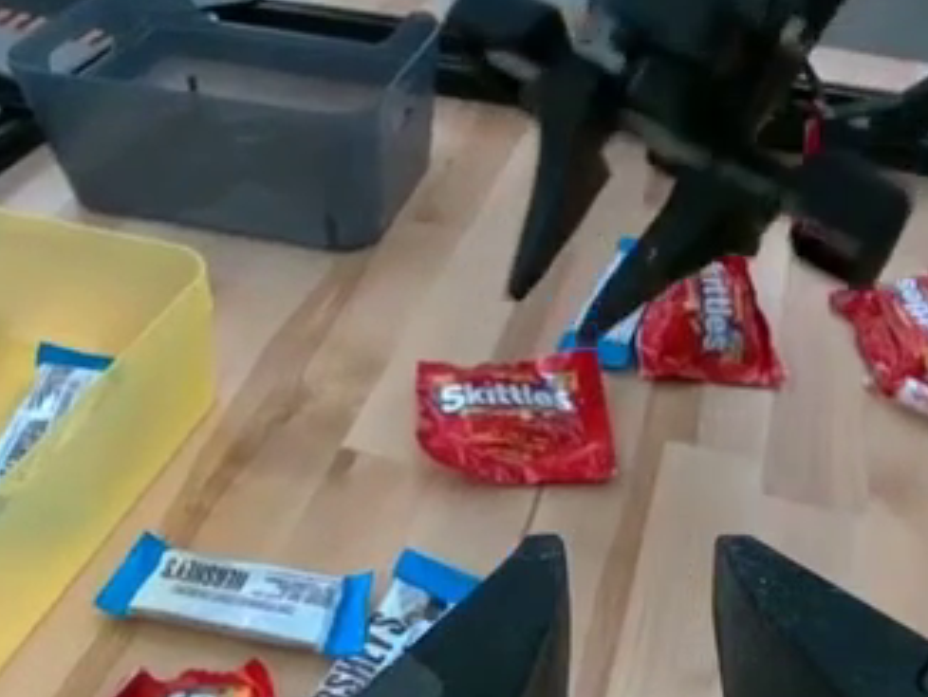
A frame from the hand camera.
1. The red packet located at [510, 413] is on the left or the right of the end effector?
left
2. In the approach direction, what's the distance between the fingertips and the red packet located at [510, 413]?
about 27.4 cm
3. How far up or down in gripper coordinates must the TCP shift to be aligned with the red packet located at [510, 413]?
8.0 cm down
